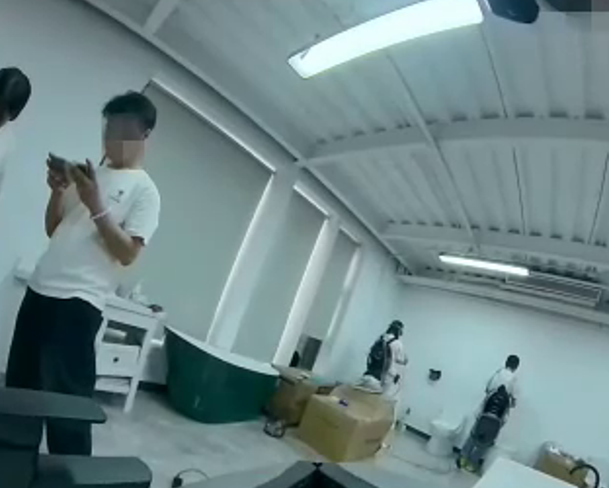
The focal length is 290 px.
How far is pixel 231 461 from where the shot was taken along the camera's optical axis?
1656 millimetres

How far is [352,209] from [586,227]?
2.72 meters

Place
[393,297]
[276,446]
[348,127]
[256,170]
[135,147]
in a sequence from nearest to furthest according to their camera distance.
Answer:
[135,147] → [276,446] → [348,127] → [256,170] → [393,297]

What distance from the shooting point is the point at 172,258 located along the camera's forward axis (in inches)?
105.19

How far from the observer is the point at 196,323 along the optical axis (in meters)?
2.83

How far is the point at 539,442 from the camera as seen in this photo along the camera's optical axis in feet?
8.98

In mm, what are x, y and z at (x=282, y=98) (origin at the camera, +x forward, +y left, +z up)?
(2813, 218, 1408)

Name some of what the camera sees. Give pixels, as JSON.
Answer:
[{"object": "black faucet", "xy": [32, 449]}]

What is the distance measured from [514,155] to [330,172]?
77.82 inches

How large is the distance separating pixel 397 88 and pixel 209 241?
7.060ft

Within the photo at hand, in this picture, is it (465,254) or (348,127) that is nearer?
(348,127)

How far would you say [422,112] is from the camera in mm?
2282

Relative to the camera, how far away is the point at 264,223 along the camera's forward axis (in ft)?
10.73

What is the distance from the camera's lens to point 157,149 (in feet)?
8.31

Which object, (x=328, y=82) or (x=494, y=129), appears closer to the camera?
(x=494, y=129)

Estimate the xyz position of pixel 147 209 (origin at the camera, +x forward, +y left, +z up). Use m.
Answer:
(1.165, 0.644, 0.160)

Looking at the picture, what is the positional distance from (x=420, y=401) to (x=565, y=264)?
116.98 inches

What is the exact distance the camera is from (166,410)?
206.6 cm
